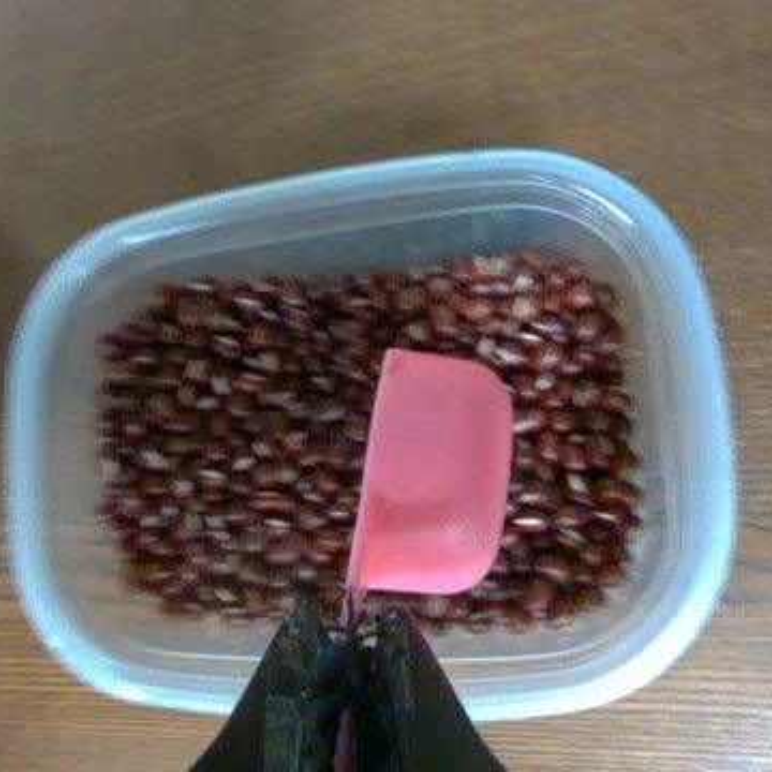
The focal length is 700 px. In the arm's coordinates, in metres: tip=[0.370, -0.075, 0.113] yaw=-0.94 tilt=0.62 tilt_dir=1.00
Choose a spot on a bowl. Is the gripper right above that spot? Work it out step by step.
Bowl: at (391, 215)
Where the gripper would land: (465, 558)
Error right in the picture ≈ -0.008 m
Error up in the picture ≈ 0.083 m
Picture right, in the arm's axes = (cos(yaw), sin(yaw)) = (cos(-0.94), sin(-0.94)) = (0.590, -0.808)
Picture up, in the arm's axes = (-sin(yaw), cos(yaw)) = (0.808, 0.590)
Move = error right × picture right + error up × picture up = -0.008 × (0.590, -0.808) + 0.083 × (0.808, 0.590) = (0.062, 0.055) m
Target = tip + move = (0.370, -0.075) + (0.062, 0.055) = (0.432, -0.020) m
Length of the move = √(0.062² + 0.055²) = 0.083 m
Lined up (within 0.02 m)? 0.083 ≥ 0.02, so no
